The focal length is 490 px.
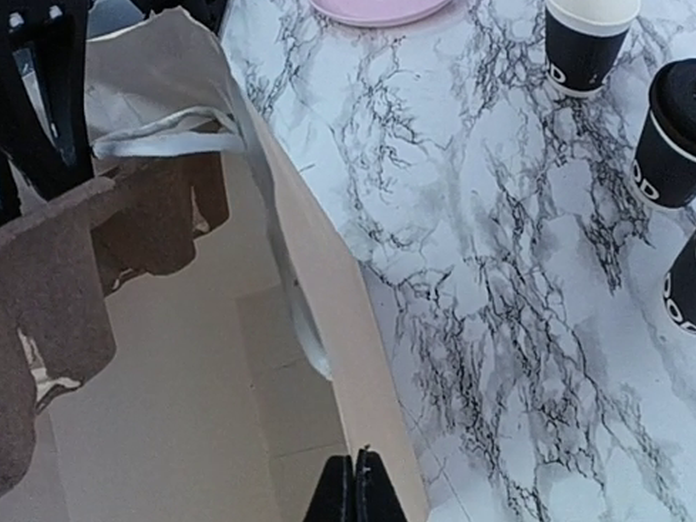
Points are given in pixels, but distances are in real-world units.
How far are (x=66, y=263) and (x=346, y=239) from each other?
0.325 meters

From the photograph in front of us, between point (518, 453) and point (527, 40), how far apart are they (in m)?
0.401

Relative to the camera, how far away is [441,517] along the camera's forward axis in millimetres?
317

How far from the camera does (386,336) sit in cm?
37.9

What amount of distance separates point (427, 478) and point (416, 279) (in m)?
0.155

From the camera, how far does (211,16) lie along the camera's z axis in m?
0.558

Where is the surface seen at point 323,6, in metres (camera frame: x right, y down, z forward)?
(-0.029, -0.299, 0.524)

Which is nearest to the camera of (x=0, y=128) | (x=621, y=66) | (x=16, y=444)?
(x=16, y=444)

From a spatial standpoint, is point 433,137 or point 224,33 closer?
point 433,137

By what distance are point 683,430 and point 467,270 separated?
0.716ft

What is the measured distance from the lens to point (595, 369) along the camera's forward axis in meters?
0.332

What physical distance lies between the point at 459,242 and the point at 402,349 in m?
0.098

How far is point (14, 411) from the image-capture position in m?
0.076

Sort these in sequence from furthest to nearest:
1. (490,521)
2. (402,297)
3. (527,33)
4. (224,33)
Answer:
(224,33) → (527,33) → (402,297) → (490,521)

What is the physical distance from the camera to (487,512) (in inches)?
12.28

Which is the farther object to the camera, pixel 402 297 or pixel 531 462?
pixel 402 297

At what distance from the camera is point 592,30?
1.077ft

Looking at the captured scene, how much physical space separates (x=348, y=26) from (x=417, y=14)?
0.274ft

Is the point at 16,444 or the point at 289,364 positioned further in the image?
the point at 289,364

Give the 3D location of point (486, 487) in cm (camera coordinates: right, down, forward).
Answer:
(9.8, 16.4, 31.9)

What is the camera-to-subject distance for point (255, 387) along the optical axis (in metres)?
0.356

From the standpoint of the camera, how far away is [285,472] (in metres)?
0.331

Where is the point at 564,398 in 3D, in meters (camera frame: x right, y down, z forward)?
(0.159, 0.104, 0.330)
